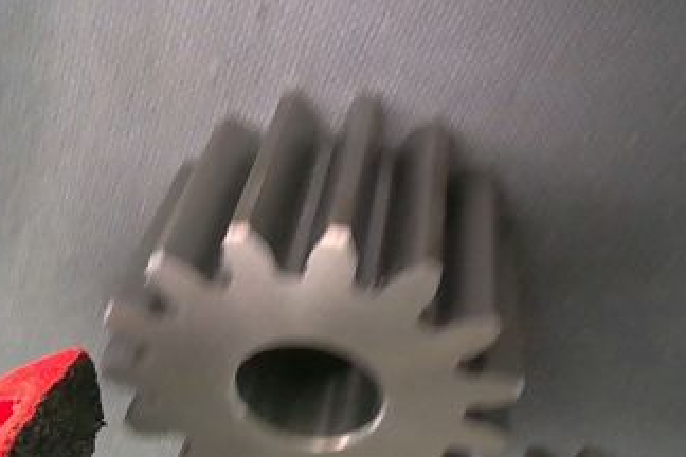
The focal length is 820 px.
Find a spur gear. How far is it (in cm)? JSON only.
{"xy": [314, 324], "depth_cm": 7.6}
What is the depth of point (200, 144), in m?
0.094
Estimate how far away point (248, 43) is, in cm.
8.6
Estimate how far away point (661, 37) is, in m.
0.083
